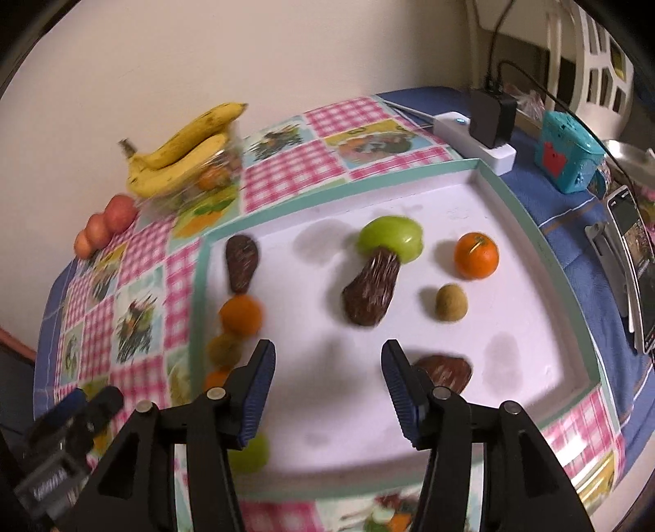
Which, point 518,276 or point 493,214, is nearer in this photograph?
point 518,276

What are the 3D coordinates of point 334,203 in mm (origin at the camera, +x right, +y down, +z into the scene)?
(7, -72, 224)

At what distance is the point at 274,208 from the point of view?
22.1 cm

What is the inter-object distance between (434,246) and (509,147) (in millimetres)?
182

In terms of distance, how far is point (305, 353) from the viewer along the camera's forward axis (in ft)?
0.58

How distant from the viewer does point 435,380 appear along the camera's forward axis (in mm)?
122

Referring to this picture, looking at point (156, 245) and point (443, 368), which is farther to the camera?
point (156, 245)

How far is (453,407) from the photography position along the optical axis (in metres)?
0.07

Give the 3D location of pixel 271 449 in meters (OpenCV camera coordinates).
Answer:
(-0.040, 0.122, 0.149)

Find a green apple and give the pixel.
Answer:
(391, 236)

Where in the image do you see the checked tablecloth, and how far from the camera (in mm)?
[282,176], 285 mm

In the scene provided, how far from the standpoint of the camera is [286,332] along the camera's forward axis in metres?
0.19

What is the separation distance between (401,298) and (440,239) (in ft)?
0.21

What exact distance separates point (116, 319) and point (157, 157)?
0.24 m

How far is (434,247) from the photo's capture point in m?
0.19

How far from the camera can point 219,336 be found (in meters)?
0.17

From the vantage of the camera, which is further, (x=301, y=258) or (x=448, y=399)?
(x=301, y=258)

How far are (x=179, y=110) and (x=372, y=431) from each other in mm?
531

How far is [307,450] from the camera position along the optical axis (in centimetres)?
14.4
